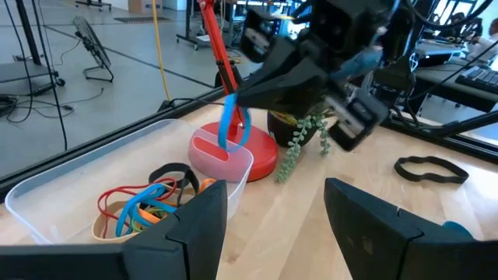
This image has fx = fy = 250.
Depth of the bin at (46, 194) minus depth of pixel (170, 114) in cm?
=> -19.6 centimeters.
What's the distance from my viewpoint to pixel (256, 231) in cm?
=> 30.9 centimeters.
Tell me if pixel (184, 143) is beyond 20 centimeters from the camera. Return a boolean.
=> True
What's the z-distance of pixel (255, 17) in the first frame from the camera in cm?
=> 27.6 centimeters.
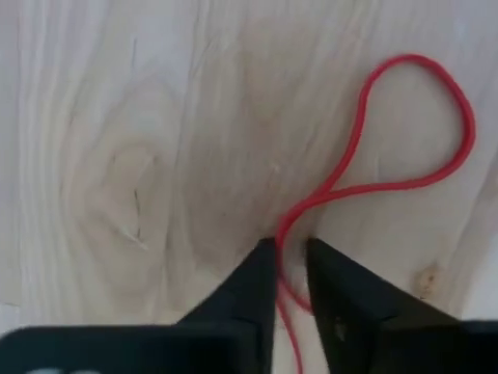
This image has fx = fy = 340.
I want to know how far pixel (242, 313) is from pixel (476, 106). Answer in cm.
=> 8.2 centimeters.
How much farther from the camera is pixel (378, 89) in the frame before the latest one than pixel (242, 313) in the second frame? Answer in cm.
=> 57.5 centimeters.
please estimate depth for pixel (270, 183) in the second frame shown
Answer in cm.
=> 9.7 centimeters.
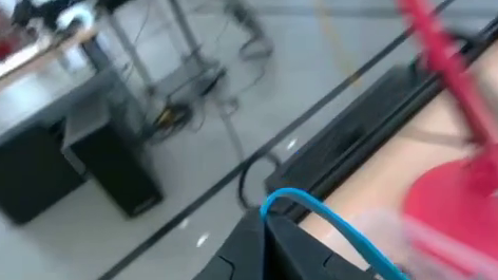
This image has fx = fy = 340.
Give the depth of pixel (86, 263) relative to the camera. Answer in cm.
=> 166.2 centimeters.
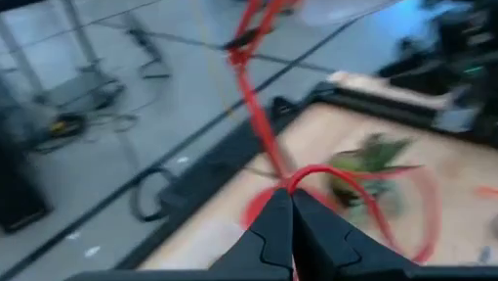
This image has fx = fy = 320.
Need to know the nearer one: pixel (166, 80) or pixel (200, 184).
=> Pixel (200, 184).
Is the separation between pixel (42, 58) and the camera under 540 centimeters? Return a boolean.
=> True
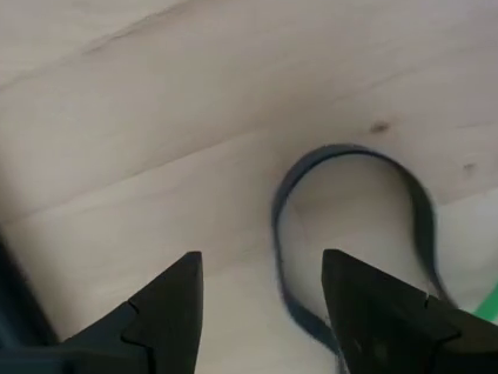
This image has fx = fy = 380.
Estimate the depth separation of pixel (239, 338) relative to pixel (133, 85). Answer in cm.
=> 2.7 centimeters.
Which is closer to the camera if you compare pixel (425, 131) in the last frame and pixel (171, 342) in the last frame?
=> Pixel (171, 342) in the last frame.
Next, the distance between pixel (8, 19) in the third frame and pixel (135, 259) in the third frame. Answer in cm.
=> 198.0 centimeters.
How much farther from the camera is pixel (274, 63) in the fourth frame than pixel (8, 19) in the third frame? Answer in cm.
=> 72.4 centimeters.
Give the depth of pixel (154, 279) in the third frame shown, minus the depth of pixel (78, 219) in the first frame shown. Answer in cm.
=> 117.2 centimeters.
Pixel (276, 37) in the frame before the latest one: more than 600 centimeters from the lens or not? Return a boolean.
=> False
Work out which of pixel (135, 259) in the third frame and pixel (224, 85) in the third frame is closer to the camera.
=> Pixel (135, 259) in the third frame.
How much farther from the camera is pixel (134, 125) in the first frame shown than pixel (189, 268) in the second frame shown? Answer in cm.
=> 33.4 centimeters.
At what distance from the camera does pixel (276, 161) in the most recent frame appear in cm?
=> 14.0 centimeters.
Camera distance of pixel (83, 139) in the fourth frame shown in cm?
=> 232.1 centimeters.
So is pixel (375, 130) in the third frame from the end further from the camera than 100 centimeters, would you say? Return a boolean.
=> False
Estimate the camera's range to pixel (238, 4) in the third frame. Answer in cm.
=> 299.1 centimeters.
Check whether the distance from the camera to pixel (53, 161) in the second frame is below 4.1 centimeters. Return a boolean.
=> False
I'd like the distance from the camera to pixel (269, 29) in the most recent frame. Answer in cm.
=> 12.8 centimeters.
